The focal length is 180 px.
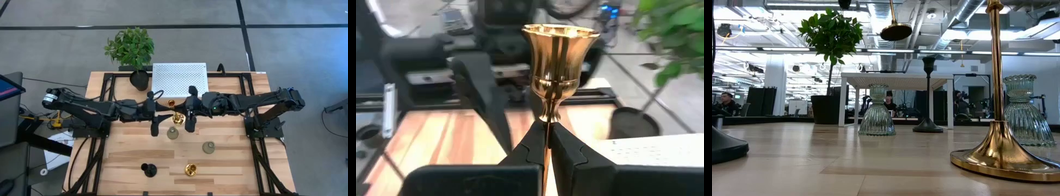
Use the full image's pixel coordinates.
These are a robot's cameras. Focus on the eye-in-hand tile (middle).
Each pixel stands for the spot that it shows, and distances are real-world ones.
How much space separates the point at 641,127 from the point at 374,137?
0.565 metres

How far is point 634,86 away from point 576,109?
7.277 ft

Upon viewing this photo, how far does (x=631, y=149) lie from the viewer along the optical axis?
1.055 feet

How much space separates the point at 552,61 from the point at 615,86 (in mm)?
2594

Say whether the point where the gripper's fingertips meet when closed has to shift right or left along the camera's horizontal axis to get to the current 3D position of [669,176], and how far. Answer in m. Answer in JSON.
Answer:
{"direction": "right", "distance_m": 0.017}

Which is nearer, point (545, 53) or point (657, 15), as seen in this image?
point (545, 53)

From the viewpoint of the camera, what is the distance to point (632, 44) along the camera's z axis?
11.928ft

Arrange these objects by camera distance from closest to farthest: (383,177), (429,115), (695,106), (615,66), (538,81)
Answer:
(538,81) → (383,177) → (429,115) → (695,106) → (615,66)

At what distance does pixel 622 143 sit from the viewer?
13.01 inches

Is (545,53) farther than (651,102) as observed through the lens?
No

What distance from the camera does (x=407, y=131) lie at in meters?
0.523

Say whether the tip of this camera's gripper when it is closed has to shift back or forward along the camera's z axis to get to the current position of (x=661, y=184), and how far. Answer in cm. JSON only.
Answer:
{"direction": "back", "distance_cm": 7.3}

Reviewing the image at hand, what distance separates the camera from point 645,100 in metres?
2.198

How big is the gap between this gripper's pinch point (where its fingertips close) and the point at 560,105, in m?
0.554

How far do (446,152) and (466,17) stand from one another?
953mm

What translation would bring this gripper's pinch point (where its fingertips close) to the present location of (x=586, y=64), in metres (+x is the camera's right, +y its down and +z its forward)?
(0.041, -0.051, 0.054)

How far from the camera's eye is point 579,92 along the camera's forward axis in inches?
27.40

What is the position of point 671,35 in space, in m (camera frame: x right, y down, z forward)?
(0.218, -0.099, 0.272)

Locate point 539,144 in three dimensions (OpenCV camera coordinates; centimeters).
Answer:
(0.4, 1.9, 7.2)

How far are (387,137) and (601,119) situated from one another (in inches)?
26.05

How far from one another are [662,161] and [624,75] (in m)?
2.695

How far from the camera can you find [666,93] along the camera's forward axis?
230.4 cm

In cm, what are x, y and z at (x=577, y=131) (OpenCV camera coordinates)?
(15.0, 10.2, 56.0)

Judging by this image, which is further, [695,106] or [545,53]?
[695,106]

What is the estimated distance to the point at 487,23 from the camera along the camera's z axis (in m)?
0.146

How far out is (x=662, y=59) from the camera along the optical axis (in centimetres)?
31.2

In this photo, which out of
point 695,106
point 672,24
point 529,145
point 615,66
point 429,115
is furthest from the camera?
point 615,66
